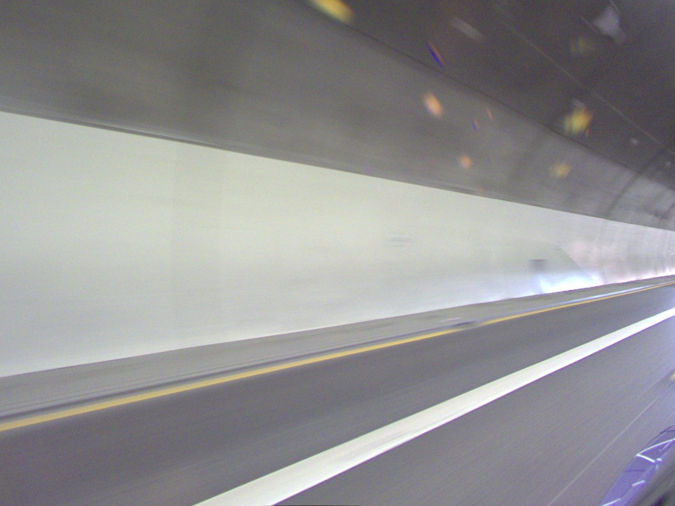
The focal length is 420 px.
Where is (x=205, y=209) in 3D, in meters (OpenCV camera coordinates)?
(-2.12, -0.67, 6.55)

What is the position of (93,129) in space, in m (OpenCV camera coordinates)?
(-3.18, -1.55, 5.25)

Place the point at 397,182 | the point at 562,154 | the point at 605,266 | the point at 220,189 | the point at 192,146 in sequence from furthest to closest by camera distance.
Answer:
the point at 605,266, the point at 562,154, the point at 397,182, the point at 220,189, the point at 192,146

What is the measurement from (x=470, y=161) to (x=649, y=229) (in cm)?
2064

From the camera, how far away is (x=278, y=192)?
7445 millimetres

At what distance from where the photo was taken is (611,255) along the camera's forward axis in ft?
69.5

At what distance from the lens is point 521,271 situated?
14272 mm

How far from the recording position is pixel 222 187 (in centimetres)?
670

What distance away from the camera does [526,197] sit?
13858mm

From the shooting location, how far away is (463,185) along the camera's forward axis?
11.3 metres

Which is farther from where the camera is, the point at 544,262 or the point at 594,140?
the point at 544,262

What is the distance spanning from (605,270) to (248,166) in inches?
762

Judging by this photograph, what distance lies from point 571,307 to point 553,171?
15.6 feet

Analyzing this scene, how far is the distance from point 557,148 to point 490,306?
578 centimetres

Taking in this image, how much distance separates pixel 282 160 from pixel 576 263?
601 inches

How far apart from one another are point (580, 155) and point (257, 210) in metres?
12.4

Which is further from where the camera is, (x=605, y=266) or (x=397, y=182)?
(x=605, y=266)

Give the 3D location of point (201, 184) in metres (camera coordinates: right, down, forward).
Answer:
(-2.15, -1.04, 6.45)

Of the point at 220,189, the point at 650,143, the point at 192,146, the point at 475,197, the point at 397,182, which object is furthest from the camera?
the point at 650,143

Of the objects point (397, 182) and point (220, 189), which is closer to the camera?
point (220, 189)

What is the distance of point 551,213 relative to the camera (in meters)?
15.7

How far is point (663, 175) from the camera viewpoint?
2134 cm

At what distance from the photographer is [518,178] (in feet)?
43.0
